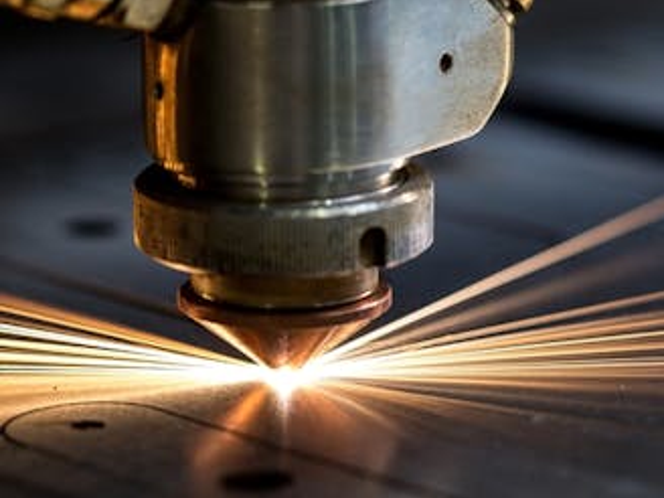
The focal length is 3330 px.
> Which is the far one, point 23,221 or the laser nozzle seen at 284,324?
I'd go with point 23,221.
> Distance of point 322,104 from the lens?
Roughly 42.7cm.
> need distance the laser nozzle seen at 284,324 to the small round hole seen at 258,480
I get 2.2cm.
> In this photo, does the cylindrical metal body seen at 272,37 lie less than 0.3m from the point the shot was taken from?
No
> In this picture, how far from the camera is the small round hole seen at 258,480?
It's 43.7cm away.
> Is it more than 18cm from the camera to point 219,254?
Yes
